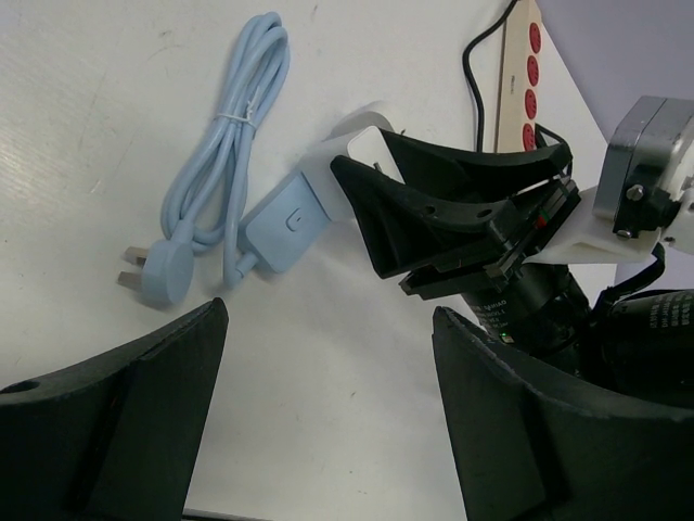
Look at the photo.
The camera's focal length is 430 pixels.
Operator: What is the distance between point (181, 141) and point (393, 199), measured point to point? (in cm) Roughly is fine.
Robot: 15
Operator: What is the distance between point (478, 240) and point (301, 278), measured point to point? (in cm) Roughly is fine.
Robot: 17
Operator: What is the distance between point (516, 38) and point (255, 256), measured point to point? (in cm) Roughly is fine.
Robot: 45
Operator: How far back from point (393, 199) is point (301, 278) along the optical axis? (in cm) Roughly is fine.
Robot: 11
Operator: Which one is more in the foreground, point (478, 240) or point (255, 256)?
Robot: point (478, 240)
